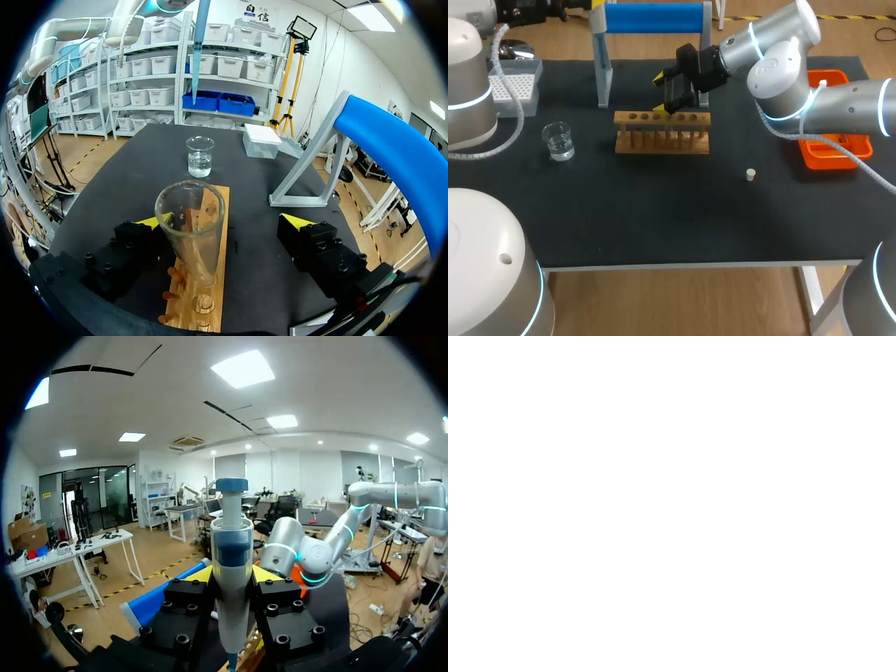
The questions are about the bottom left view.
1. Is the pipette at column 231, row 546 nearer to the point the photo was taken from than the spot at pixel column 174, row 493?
yes
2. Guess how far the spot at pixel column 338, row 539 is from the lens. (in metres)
approximately 0.411 metres
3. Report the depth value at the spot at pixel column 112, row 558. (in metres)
approximately 2.155 metres
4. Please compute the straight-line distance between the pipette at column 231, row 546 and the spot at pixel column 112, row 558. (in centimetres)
approximately 331.1 centimetres
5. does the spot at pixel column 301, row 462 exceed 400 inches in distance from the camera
no
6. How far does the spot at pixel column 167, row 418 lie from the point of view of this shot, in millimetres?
approximately 2250 millimetres
